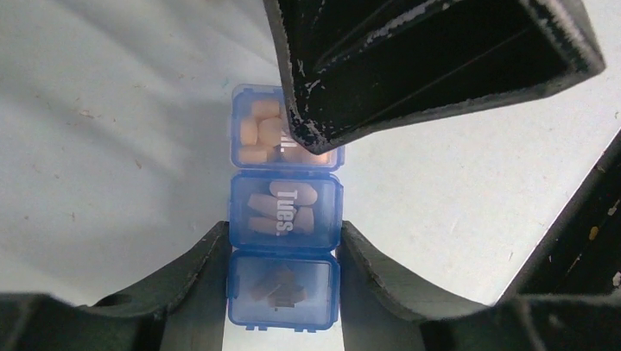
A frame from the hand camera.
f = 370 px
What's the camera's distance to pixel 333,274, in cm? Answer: 13.0 cm
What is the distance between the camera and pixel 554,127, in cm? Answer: 15.8 cm
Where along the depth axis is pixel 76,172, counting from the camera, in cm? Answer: 14.7 cm
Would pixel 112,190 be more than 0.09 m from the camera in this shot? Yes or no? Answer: yes
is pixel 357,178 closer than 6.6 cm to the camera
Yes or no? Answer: no
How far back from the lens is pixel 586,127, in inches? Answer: 6.2 in
